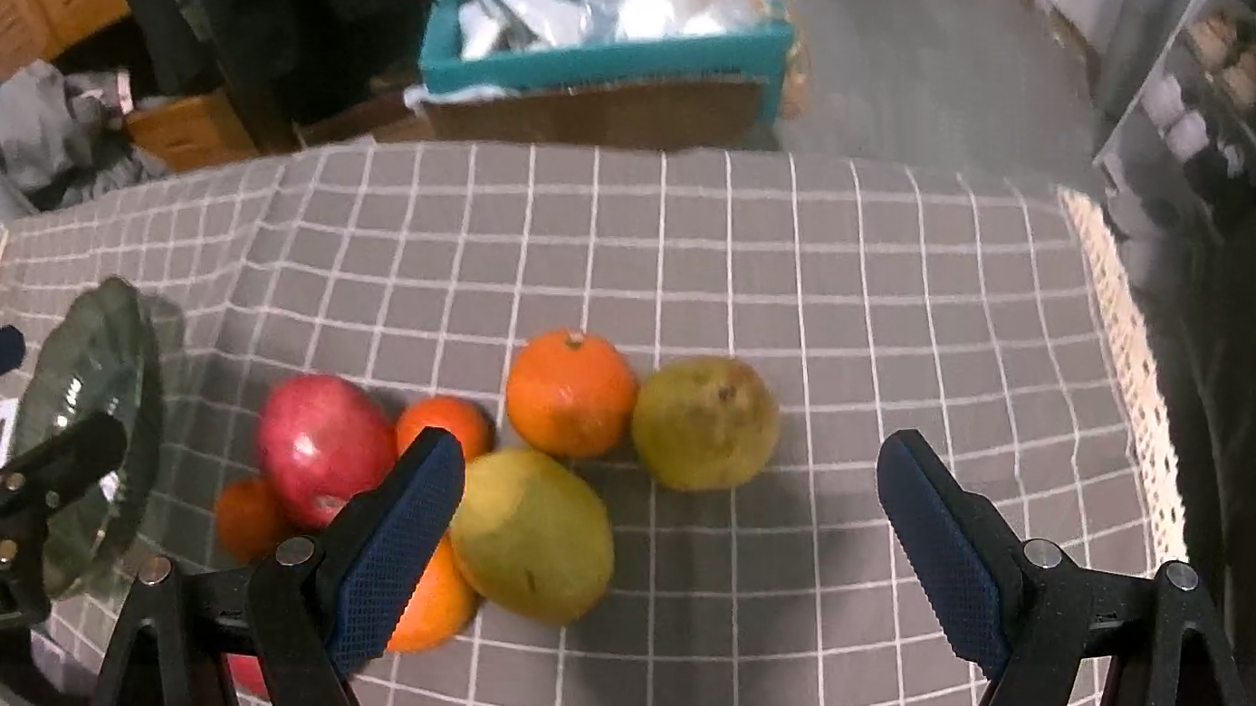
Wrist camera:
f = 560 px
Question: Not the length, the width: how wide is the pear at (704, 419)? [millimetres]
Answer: roughly 61mm

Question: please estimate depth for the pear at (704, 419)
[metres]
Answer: Roughly 0.209m from the viewpoint.

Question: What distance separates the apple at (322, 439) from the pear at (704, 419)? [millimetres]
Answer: approx 161mm

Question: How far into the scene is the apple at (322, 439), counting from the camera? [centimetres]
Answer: 19.5cm from the camera.

